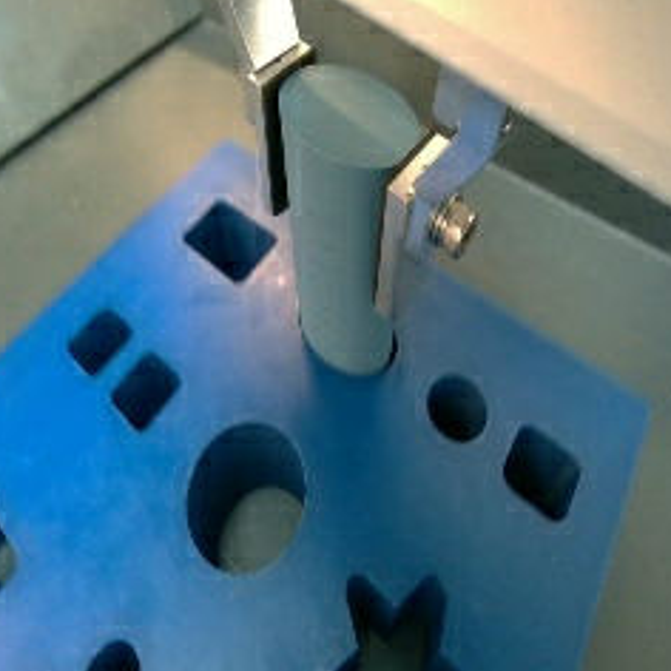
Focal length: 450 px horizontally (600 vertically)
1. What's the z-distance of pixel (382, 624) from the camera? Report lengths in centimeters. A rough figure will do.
16cm
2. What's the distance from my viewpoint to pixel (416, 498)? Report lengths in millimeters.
155mm
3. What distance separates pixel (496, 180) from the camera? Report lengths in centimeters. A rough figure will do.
30cm
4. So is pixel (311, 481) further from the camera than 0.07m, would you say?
Yep
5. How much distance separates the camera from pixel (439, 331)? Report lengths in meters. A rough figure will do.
0.19m
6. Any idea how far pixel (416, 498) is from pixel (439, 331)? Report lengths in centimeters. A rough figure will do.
6cm
